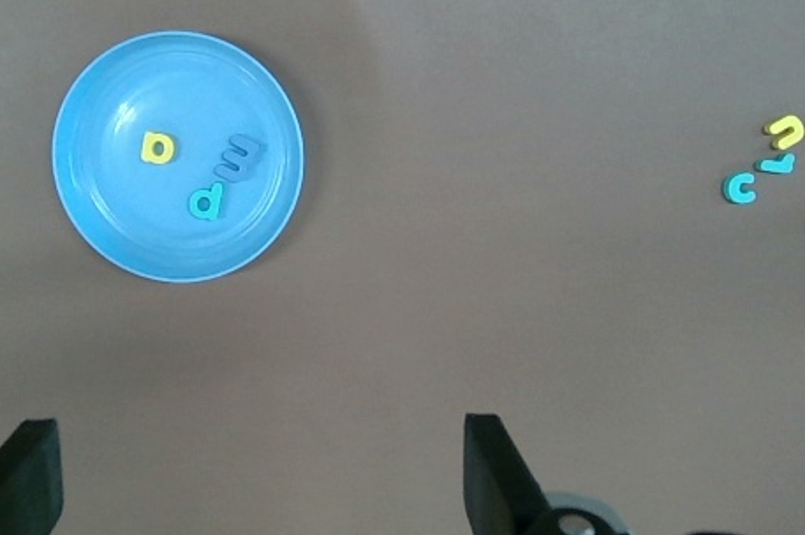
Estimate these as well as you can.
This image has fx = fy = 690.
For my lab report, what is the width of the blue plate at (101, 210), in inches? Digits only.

7.8

